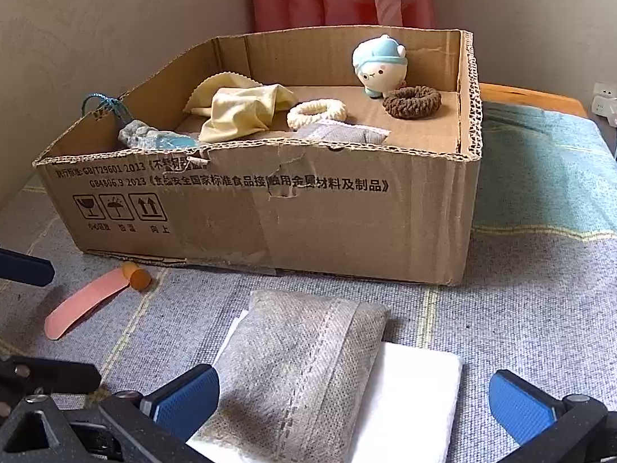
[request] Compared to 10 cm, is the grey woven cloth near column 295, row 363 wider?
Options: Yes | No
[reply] No
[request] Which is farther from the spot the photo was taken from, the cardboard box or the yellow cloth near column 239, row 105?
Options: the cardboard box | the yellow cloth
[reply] the yellow cloth
